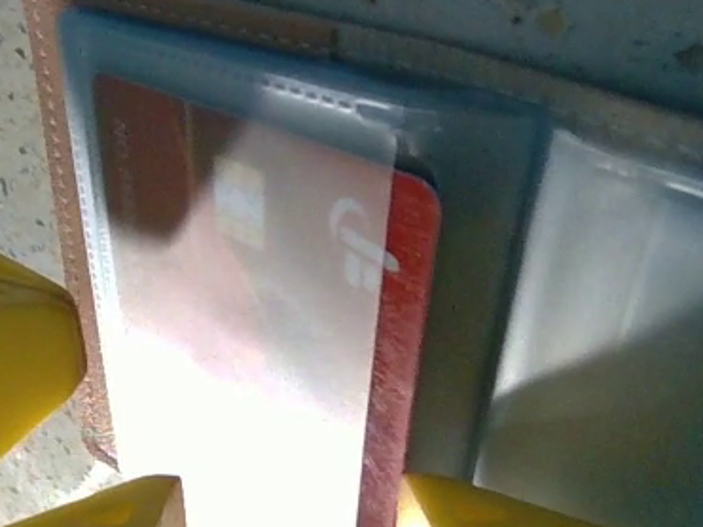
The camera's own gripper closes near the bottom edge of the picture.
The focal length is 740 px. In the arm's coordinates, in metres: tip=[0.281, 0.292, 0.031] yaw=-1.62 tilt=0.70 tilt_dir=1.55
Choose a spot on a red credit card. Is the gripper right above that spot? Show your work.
Red credit card: pixel (410, 325)
Where the gripper would land: (342, 462)
Gap right in the picture ≈ 0.009 m
Gap up in the picture ≈ 0.026 m
Picture right, in the arm's axes = (cos(yaw), sin(yaw)) = (cos(-1.62), sin(-1.62)) = (-0.049, -0.999)
Picture up, in the arm's axes = (-sin(yaw), cos(yaw)) = (0.999, -0.049)
Move = gap right × picture right + gap up × picture up = 0.009 × (-0.049, -0.999) + 0.026 × (0.999, -0.049) = (0.026, -0.010) m
Target = tip + move = (0.281, 0.292) + (0.026, -0.010) = (0.307, 0.282) m
Distance to move = √(0.026² + (-0.010)²) = 0.028 m
Lined up (within 0.02 m)? 0.028 ≥ 0.02, so no
